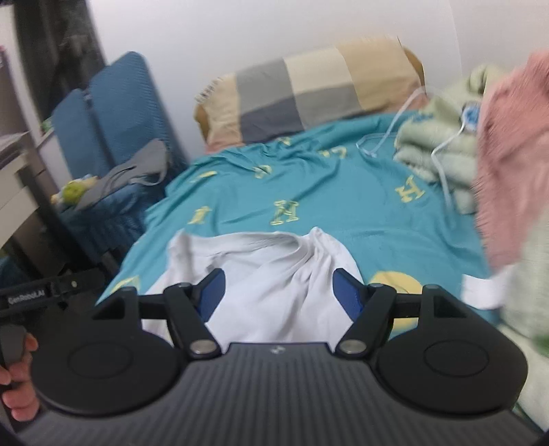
Could you estimate how much farther the spot at [383, 116] is from the camera than the teal sheet at [343, 199]? Measure in inches.
7.5
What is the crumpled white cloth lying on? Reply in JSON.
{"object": "crumpled white cloth", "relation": "on", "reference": "teal patterned sheet"}
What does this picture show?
A view past two black gripper jaws of a bed with a teal and yellow patterned sheet, a crumpled white garment, a striped pillow at the back, and more fabric piled to the right.
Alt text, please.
A black gripper hovers over a bed with a crumpled white cloth on a patterned sheet.
